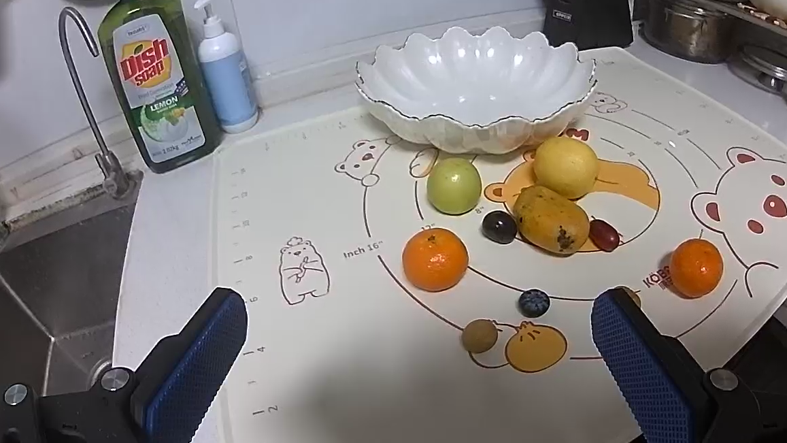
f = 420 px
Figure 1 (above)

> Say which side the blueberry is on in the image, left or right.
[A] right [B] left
[A] right
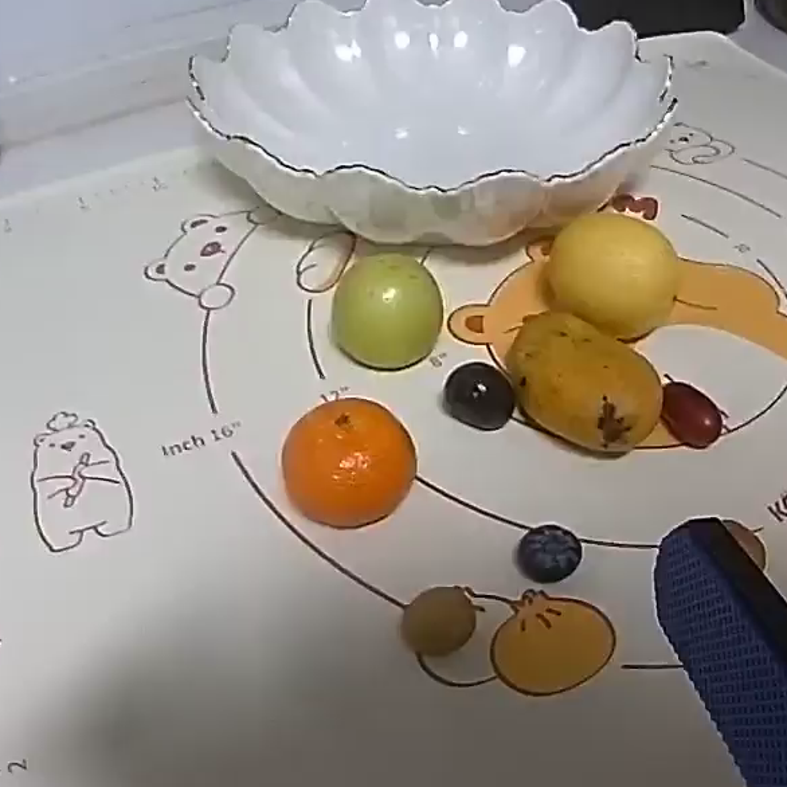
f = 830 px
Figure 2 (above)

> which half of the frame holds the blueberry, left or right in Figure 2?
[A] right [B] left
[A] right
